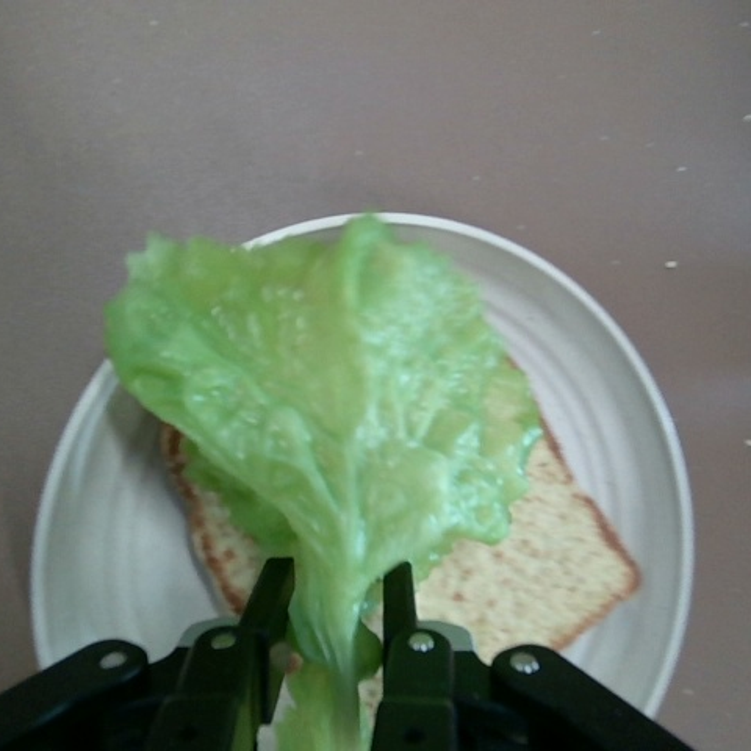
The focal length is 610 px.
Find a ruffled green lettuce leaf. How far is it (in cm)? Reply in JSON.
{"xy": [332, 407], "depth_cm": 13.7}
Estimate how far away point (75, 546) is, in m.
0.15
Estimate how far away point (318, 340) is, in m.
0.14
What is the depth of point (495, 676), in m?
0.11
